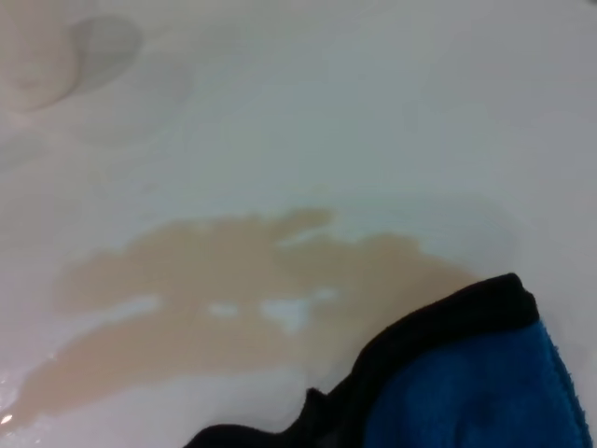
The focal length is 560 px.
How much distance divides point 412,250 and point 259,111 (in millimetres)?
103

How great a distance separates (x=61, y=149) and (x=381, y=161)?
15.2 centimetres

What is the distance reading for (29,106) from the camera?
0.956ft

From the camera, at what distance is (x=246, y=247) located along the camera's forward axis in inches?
8.89

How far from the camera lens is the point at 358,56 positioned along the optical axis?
0.911 feet

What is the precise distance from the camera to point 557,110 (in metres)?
0.240

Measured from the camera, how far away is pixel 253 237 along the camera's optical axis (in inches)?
8.97

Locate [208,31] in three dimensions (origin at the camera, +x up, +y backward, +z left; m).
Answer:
(0.104, -0.306, 0.052)

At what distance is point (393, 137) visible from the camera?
0.245m

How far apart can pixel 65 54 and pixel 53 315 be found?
15.7cm

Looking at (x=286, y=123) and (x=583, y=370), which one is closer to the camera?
(x=583, y=370)

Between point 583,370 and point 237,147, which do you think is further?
point 237,147

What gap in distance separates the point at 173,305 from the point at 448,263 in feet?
0.343

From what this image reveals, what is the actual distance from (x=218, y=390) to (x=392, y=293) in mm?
70

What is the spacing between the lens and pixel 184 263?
0.226 meters

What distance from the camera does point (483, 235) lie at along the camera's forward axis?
21.2 centimetres

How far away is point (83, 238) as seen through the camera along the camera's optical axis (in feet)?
0.788

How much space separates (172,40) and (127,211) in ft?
0.366

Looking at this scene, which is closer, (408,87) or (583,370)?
(583,370)

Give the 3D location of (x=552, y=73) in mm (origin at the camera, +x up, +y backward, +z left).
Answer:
(67, -252, -110)

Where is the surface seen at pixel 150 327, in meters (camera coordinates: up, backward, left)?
(-0.038, -0.212, 0.058)
